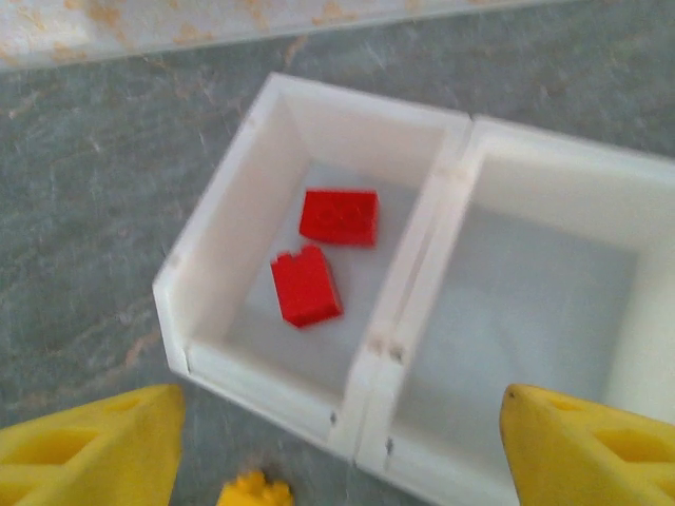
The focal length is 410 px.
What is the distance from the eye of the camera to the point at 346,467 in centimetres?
23.6

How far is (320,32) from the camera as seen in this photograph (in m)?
0.356

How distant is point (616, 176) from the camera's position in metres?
0.189

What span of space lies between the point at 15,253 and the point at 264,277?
0.725ft

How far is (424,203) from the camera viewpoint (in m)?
0.197

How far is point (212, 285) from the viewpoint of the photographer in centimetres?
24.0

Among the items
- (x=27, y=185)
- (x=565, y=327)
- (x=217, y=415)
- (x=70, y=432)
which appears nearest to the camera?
(x=70, y=432)

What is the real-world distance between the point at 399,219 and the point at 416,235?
0.086 meters

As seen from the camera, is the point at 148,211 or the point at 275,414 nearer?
the point at 275,414

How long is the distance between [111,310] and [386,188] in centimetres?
21.8

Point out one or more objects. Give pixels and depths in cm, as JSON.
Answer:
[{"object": "containers", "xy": [421, 258], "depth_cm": 18.7}]

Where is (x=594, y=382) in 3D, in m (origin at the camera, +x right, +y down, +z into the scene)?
(0.139, 0.073, 0.225)

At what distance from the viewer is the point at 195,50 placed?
37.8 cm

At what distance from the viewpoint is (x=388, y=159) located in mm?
257

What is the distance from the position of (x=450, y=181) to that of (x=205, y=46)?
0.296 metres

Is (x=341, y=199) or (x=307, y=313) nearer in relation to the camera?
(x=307, y=313)

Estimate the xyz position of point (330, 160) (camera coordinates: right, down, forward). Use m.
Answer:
(-0.008, -0.062, 0.290)

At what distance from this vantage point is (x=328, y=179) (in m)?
0.295
